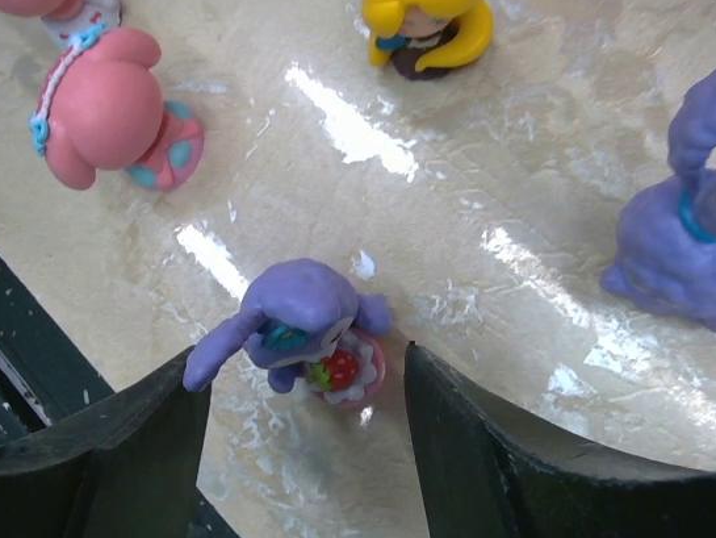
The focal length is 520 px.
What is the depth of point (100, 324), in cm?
21.8
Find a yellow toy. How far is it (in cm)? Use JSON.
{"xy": [426, 17], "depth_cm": 14.9}
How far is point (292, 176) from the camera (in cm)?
19.9
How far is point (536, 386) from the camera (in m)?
0.171
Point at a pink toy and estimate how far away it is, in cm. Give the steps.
Location: (103, 119)
Edge pixels: (116, 169), (118, 28)
Size in the image = √((118 - 116)² + (169 - 28)²) = 141 px
Physical size ≈ 4.5 cm
Depth = focal length · physical size / size in the image = 520 · 4.5 / 141 = 16.6 cm
